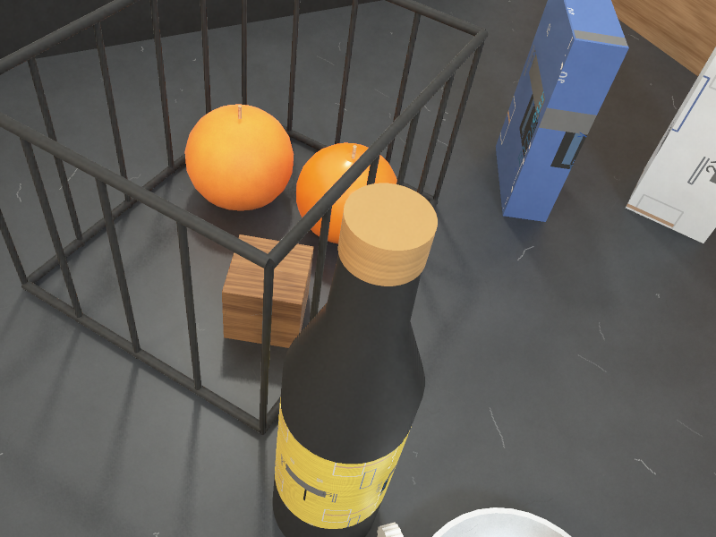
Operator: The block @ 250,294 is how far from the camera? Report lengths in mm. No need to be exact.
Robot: 411 mm
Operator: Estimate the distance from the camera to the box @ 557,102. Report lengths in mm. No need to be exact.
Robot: 475 mm
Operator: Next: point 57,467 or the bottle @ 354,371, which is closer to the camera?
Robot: The bottle @ 354,371
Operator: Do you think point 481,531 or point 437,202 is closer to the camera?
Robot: Point 481,531
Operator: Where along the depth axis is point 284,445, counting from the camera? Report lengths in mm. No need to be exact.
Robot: 301 mm
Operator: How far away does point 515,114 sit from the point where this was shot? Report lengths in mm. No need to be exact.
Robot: 563 mm
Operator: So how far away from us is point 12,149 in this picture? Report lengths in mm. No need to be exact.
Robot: 539 mm
